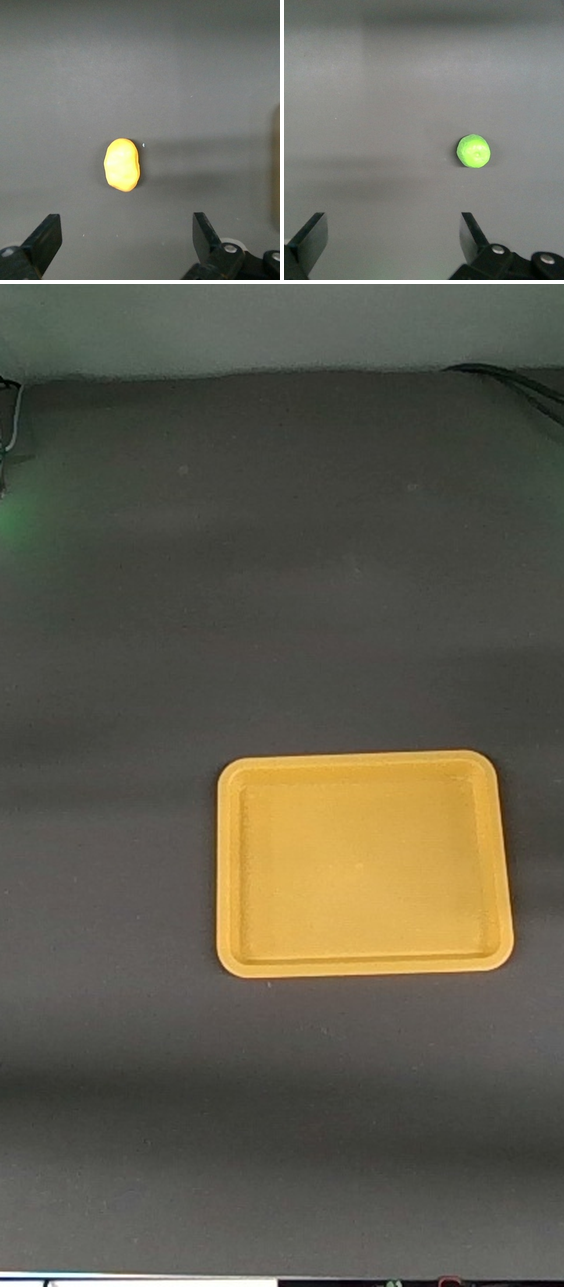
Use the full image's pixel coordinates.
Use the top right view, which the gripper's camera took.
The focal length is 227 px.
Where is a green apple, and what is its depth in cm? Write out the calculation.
Location: (473, 150)
Edges: (465, 136), (481, 166)
Span in the image = √((481 - 465)² + (166 - 136)²) = 34 px
Physical span ≈ 7.8 cm
Distance from the camera = focal length × physical span / span in the image = 227 × 7.8 / 34 = 52.1 cm
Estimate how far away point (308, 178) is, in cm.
59.8
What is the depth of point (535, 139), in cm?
55.0
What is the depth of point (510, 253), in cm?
10.2
